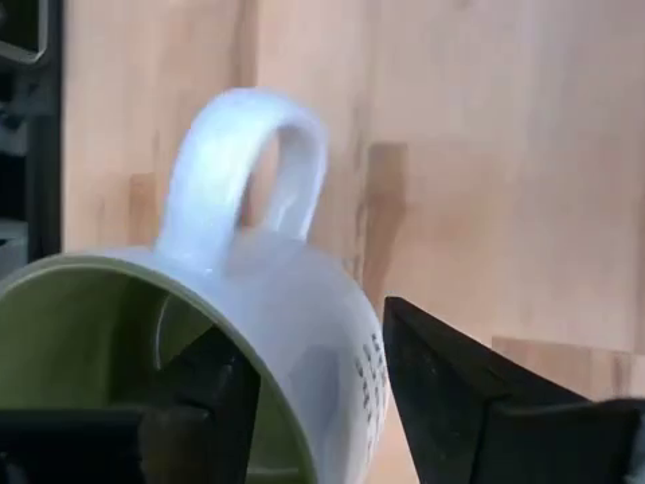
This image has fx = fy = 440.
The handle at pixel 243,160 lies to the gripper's left.
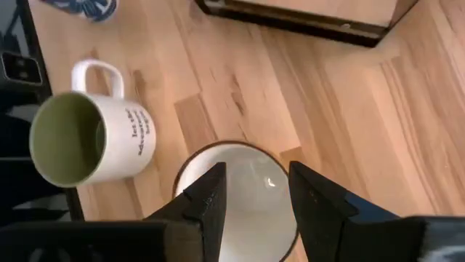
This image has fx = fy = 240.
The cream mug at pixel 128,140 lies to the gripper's left.
